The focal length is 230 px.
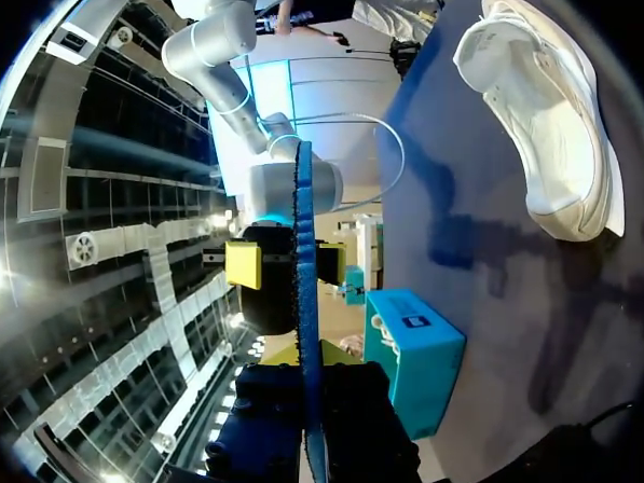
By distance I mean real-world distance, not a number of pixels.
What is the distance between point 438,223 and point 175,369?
20.096 feet

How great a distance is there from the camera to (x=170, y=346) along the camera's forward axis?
405.4cm

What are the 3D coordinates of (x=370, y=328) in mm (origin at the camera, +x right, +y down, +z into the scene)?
(164, 288, 713)

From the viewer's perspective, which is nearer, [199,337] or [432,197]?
[432,197]

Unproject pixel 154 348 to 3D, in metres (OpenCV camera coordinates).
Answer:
(-3.655, 2.308, 3.584)

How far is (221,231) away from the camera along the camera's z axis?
22.315 feet

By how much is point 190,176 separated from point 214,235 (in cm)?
199.5

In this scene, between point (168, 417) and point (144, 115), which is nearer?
point (168, 417)

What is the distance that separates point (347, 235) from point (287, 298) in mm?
1819

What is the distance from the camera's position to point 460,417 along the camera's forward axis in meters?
0.288

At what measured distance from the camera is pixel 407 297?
2.004 ft

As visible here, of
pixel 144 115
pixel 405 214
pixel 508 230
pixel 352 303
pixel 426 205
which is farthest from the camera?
pixel 144 115

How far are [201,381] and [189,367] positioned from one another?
0.654m

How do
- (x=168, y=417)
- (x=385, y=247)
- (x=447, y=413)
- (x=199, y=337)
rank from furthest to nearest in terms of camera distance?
(x=199, y=337)
(x=168, y=417)
(x=385, y=247)
(x=447, y=413)

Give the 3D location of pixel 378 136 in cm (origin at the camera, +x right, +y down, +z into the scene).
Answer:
(25.1, -46.9, 91.9)

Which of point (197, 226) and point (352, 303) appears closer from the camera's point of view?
point (352, 303)

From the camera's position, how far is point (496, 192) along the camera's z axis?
0.262 meters

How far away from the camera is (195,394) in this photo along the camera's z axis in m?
4.294

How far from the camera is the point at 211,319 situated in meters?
5.977

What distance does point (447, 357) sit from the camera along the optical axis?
1.115 ft

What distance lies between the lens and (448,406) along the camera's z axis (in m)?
0.343

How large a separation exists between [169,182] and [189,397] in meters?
5.550

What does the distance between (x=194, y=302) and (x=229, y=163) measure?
5003 millimetres
